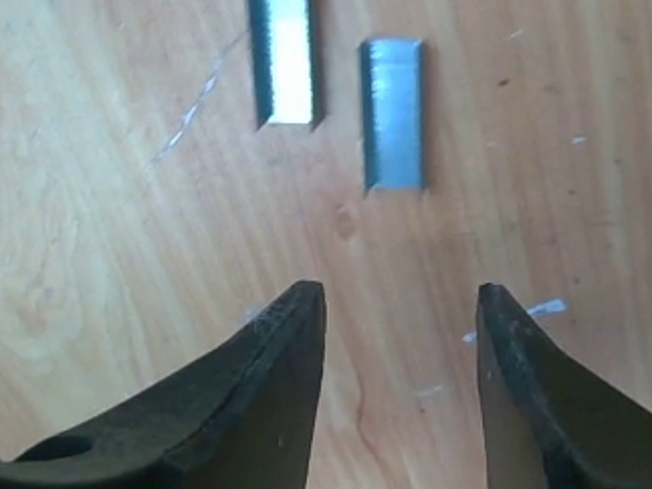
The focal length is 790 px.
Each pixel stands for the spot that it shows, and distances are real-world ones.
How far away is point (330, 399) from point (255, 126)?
75 mm

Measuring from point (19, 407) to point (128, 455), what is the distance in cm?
17.3

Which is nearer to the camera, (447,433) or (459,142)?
(459,142)

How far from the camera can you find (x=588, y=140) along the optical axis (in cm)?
16.4

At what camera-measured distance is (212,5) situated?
0.558 feet

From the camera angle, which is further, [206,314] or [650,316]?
[206,314]

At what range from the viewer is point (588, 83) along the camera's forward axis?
15.9 centimetres

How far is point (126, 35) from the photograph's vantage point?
0.178 meters

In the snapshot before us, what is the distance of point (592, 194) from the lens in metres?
0.170

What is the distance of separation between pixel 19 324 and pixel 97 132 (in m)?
0.062

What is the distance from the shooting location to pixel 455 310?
0.190 m

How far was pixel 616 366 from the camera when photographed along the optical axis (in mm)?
187

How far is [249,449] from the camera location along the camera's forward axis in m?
0.092

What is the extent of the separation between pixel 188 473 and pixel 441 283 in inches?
4.90

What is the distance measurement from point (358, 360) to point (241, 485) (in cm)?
11.5

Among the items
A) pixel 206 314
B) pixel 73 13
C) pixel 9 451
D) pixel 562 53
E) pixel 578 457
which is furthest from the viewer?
pixel 9 451

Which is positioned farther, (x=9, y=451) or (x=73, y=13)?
(x=9, y=451)

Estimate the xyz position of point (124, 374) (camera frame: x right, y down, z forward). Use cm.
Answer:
(-5.3, 3.4, 22.0)

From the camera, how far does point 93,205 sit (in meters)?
0.198

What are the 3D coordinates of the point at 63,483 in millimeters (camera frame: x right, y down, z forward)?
(-15, 13, 48)

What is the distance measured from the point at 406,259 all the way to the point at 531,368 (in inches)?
3.52

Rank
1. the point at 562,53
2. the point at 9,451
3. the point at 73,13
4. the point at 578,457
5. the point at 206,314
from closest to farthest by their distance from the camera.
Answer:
the point at 578,457
the point at 562,53
the point at 73,13
the point at 206,314
the point at 9,451

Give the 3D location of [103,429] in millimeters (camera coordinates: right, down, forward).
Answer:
(-22, 19, 86)
